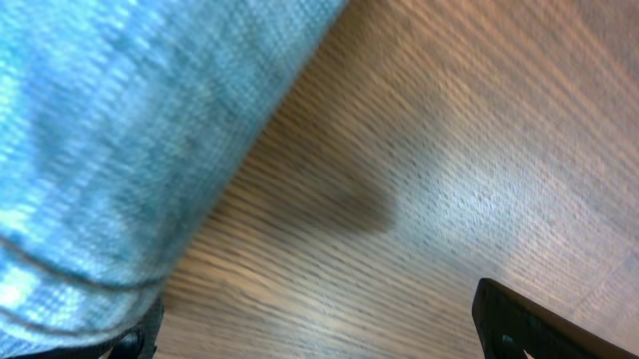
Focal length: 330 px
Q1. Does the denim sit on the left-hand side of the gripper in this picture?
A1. yes

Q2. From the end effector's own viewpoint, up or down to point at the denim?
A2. up

